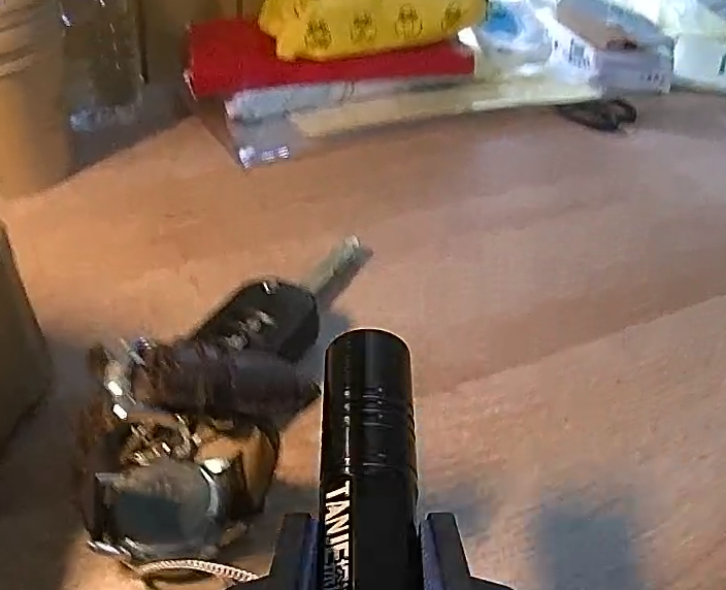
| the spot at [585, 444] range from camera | 205mm |
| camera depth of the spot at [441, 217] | 305mm |
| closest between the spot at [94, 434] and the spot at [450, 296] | the spot at [94, 434] |
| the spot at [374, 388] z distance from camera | 130mm |
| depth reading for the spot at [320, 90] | 384mm |
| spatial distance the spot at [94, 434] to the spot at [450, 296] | 157mm |
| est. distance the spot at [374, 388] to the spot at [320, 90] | 295mm |
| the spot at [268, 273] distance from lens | 271mm |
